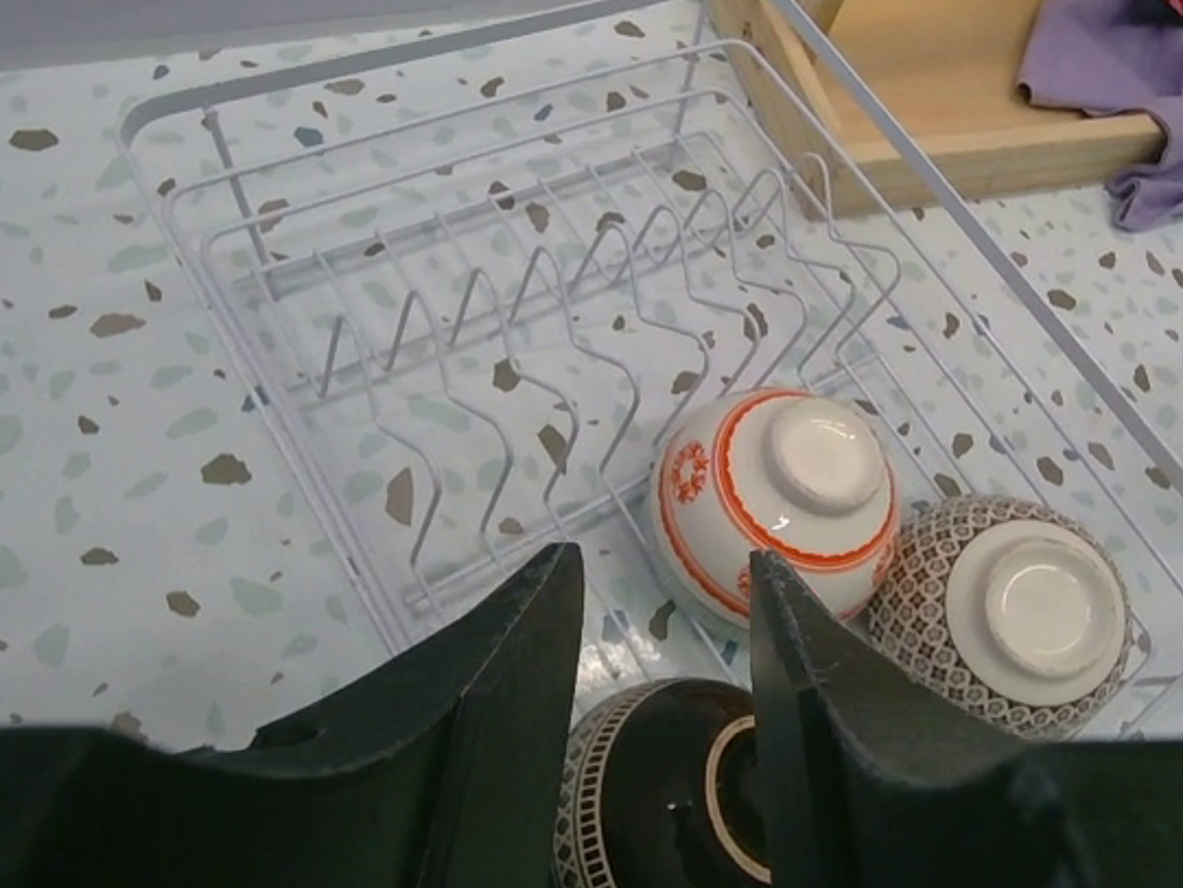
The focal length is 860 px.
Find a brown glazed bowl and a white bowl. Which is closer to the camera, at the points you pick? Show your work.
Brown glazed bowl: at (661, 834), depth ≈ 26.7 cm
White bowl: at (781, 471), depth ≈ 32.6 cm
Comparison: 26.7 < 32.6
Answer: brown glazed bowl
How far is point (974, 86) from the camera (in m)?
0.617
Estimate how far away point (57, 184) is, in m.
0.404
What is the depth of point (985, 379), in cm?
50.5
